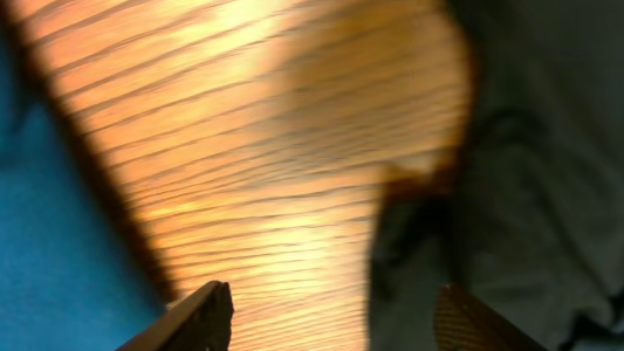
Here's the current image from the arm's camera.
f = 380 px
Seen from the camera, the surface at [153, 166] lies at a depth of 17.4 centimeters.
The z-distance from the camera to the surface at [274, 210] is 18.2 centimeters.
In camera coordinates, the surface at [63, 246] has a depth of 15.8 centimeters.
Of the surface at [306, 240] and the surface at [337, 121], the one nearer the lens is the surface at [337, 121].
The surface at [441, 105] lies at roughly 15.3 centimeters from the camera.
